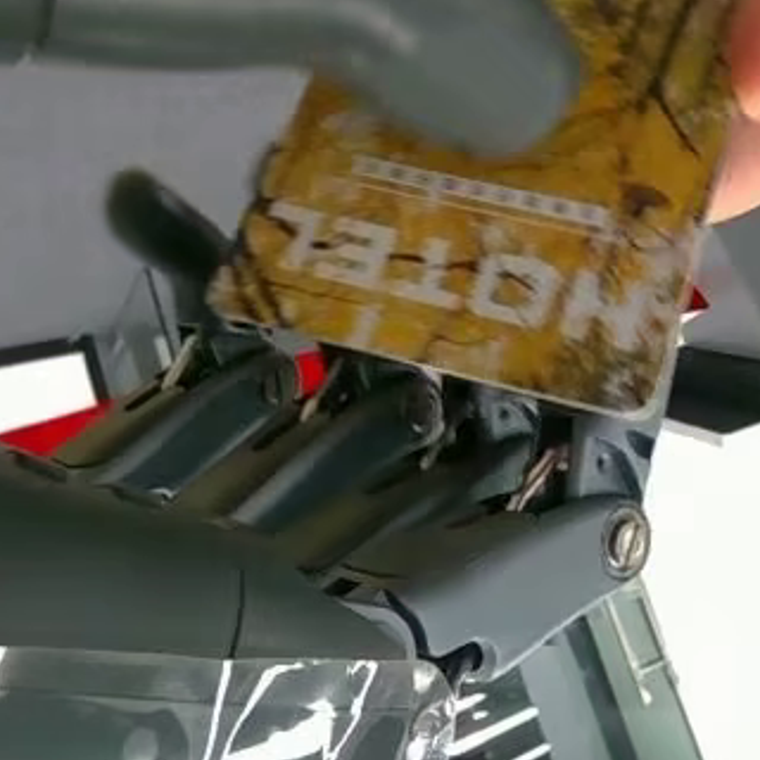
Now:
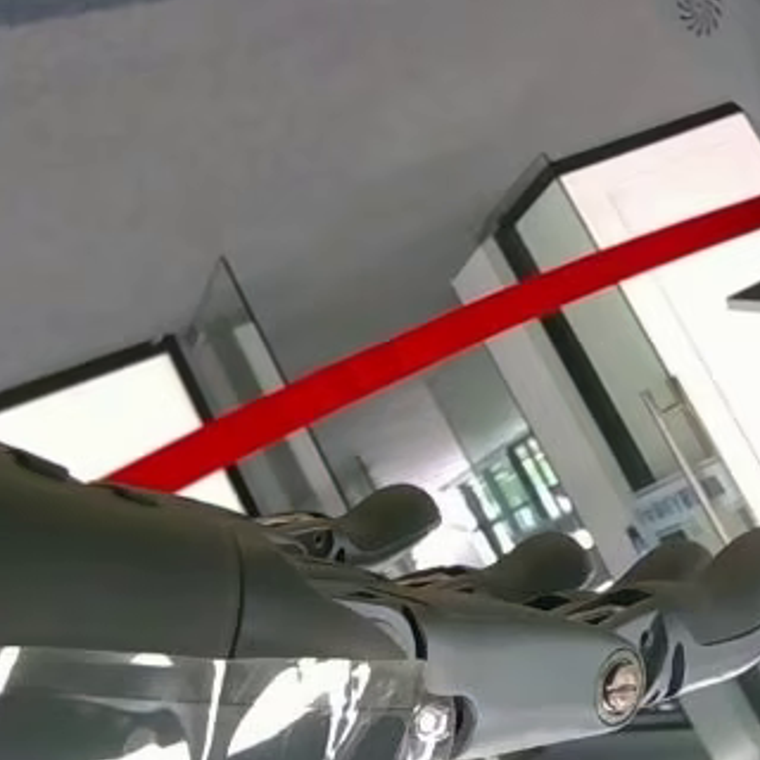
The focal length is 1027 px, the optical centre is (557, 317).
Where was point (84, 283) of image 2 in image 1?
out of view
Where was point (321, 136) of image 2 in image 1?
[257, 162]
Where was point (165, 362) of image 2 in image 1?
[79, 359]
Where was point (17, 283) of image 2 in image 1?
out of view
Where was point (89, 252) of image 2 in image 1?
[1, 243]
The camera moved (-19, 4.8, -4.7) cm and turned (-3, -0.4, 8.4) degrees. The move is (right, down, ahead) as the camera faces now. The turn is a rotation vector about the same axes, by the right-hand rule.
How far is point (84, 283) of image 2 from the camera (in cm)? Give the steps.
Match in image 1: out of view, so can't triangulate
Depth by eye ≈ 257.9 cm
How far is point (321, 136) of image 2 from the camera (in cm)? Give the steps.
Match in image 1: (257, 162)
Lens distortion: small
With the camera's turn undone = (257, 162) rotated by (3, 0.4, -8.4) degrees = (239, 153)
Parallax in x = 239 − 321 = -82 px
Pixels from centre = 239 − 557 = -318 px
Depth = (focal length × move right − pixels from centre × move ahead) / parallax = (1027 × (-19) − (-318) × (-4.7)) / (-82) = (-19513 − 1494.6) / (-82) = -21007.6 / (-82) = 256.2 cm
